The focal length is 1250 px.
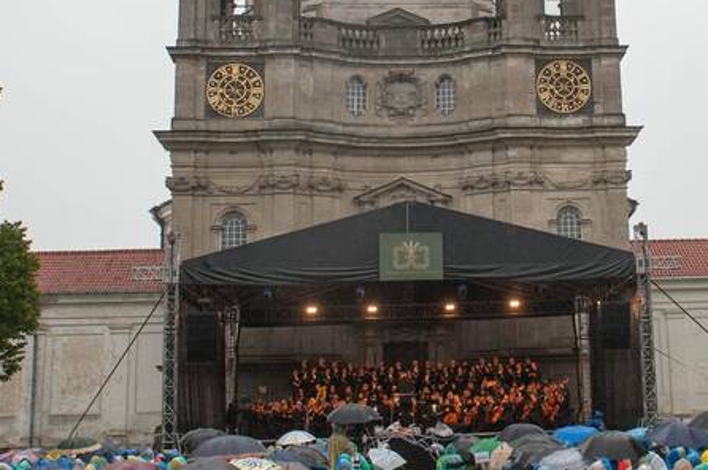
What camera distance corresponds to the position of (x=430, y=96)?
36.9 metres

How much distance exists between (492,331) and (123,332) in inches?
389

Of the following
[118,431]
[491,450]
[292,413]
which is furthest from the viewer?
[118,431]

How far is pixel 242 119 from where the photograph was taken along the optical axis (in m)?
35.5

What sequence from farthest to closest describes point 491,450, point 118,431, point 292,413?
point 118,431 > point 292,413 > point 491,450

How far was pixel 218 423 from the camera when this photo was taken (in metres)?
29.2

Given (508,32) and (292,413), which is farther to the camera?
(508,32)

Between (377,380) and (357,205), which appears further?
(357,205)

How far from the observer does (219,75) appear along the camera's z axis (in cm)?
3583

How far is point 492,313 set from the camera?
30.1 m

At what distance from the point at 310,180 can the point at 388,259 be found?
9492 mm

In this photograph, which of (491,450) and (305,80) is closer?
(491,450)

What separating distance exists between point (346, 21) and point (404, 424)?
16.1m

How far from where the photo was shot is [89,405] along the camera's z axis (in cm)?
3280

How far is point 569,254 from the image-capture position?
1062 inches

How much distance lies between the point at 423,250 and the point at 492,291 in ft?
12.6

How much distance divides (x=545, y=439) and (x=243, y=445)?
4206 mm

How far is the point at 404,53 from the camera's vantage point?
3710 centimetres

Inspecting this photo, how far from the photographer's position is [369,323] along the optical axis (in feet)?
109

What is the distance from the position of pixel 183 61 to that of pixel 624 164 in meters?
12.8

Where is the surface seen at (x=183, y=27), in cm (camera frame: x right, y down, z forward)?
(-479, -590, 3616)

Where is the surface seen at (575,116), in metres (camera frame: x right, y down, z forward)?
(6.31, -3.37, 35.22)

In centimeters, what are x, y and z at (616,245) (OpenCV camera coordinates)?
(736, 30, 3468)
